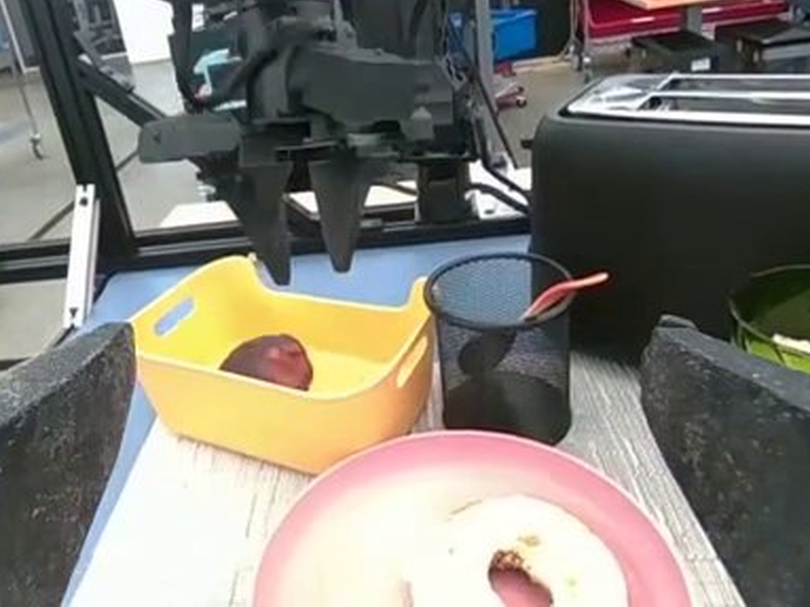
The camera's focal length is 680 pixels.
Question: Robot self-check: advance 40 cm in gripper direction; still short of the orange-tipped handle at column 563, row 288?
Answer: No

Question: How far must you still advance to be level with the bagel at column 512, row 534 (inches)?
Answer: Roughly 6.4 in.

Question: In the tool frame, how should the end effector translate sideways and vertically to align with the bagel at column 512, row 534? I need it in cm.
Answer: The gripper should go 8.5 cm to the right and 19.9 cm down.

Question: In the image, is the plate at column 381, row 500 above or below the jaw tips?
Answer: The plate at column 381, row 500 appears below the jaw tips in the image.

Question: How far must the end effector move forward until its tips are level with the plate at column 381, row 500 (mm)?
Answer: The plate at column 381, row 500 is 207 mm ahead.

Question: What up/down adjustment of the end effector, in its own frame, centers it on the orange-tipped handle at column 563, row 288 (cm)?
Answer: Move the gripper 11.1 cm down.

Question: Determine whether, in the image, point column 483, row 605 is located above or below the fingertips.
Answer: In the image, point column 483, row 605 is below the fingertips.

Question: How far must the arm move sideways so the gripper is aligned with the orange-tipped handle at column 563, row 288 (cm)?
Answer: My estimate is 12.9 cm to the right.

